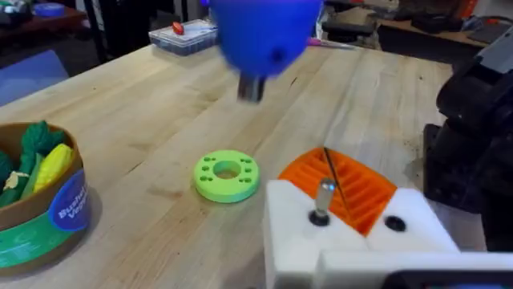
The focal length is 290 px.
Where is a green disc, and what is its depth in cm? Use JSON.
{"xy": [227, 172], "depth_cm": 41.2}
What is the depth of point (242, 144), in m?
0.474
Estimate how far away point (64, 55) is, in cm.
285.4
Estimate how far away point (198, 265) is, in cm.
30.5
